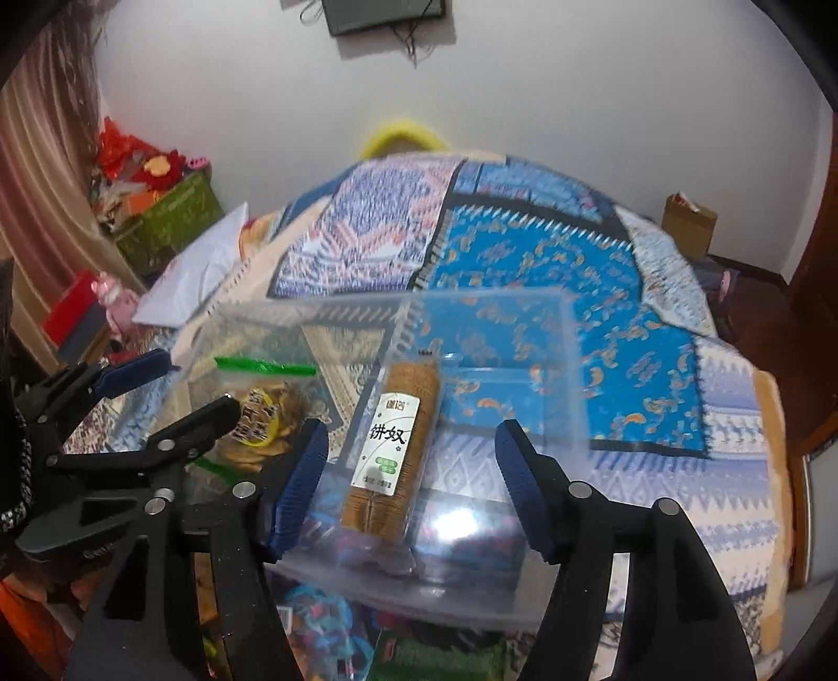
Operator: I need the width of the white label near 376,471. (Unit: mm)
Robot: 23 mm
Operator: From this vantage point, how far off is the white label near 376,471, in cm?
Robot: The white label near 376,471 sits about 16 cm away.
